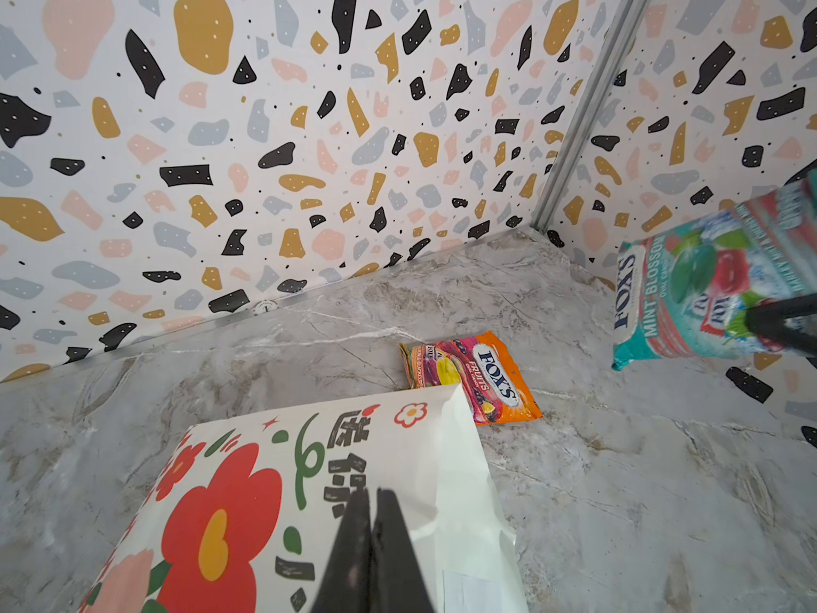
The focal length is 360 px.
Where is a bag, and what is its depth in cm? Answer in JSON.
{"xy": [759, 254], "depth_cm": 25.3}
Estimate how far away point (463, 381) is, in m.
0.45
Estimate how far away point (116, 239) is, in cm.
42.1
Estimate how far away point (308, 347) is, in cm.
51.2
